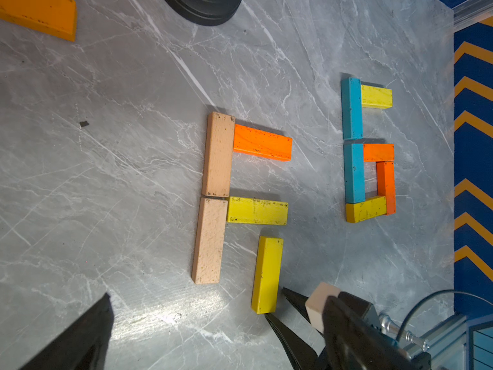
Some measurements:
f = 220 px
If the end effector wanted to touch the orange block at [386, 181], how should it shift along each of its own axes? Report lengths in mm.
296 millimeters right, 76 millimeters down, 282 millimeters forward.
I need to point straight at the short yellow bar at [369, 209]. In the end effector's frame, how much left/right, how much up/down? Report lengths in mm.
250 millimeters right, 107 millimeters down.
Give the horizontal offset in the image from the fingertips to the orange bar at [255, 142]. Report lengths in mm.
44 millimeters right.
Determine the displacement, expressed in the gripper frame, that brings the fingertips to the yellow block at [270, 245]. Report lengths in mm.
65 millimeters right, 100 millimeters down, 153 millimeters forward.
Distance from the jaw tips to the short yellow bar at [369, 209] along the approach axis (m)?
0.243 meters.
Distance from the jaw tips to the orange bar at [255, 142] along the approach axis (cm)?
19.6 centimeters.
